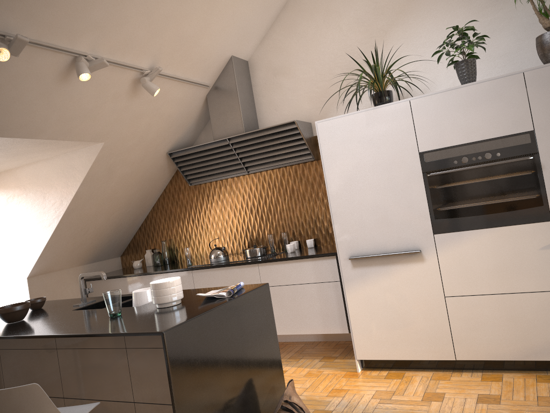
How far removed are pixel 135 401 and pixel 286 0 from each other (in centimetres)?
377

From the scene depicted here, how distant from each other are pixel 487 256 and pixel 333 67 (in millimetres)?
2246

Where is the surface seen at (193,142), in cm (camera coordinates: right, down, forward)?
(-91, -48, 531)

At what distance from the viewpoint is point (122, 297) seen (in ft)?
11.6

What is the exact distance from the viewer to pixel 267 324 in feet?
9.58

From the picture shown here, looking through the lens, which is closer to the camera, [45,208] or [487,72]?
[487,72]

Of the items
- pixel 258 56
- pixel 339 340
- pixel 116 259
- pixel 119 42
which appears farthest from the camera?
pixel 116 259

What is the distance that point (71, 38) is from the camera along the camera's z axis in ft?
10.7

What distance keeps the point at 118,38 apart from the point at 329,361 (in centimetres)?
311

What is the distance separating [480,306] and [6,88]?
353 cm

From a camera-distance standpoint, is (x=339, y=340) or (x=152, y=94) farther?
(x=339, y=340)

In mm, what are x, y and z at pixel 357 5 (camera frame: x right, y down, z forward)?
(763, -1673, 4401)

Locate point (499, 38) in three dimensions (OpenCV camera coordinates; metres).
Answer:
(1.82, -1.20, 3.87)

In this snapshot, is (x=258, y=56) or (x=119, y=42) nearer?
(x=119, y=42)

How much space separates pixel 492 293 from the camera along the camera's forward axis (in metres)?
3.25

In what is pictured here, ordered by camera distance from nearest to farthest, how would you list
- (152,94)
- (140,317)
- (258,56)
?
1. (140,317)
2. (152,94)
3. (258,56)

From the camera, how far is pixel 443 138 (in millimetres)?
3353

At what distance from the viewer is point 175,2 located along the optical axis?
370 cm

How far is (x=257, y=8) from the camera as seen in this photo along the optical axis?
4478mm

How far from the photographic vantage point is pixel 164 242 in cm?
548

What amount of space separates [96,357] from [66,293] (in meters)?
2.64

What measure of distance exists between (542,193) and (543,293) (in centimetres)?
65

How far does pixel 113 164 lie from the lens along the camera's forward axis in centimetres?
454
